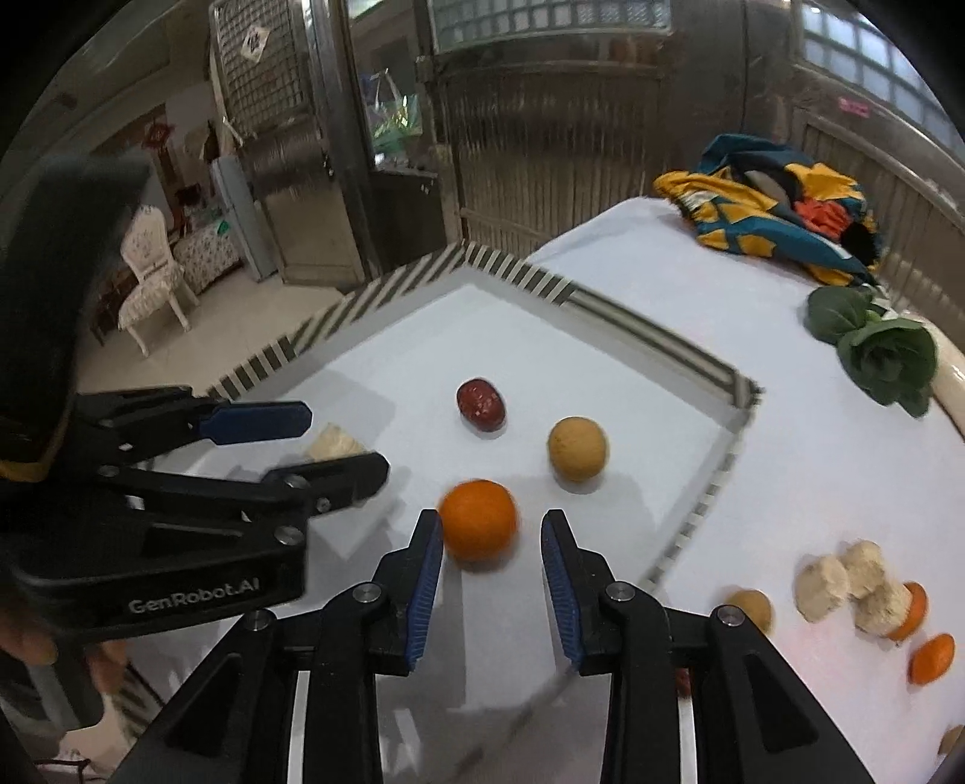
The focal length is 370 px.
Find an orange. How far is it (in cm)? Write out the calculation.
Position in the image: (477, 512)
Opposite edges: (472, 480), (485, 559)
Size in the image = sqrt((485 - 472)**2 + (559 - 480)**2) = 80 px
Actual size ~ 3.1 cm
Depth = focal length * actual size / size in the image = 370 * 3.1 / 80 = 14.3 cm
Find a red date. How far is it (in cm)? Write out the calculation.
Position in the image: (480, 404)
Opposite edges: (462, 385), (501, 424)
Size in the image = sqrt((501 - 462)**2 + (424 - 385)**2) = 55 px
Actual size ~ 2.7 cm
Depth = focal length * actual size / size in the image = 370 * 2.7 / 55 = 18.2 cm
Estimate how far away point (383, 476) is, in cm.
14.1
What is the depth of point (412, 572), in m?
0.088
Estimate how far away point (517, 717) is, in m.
0.105
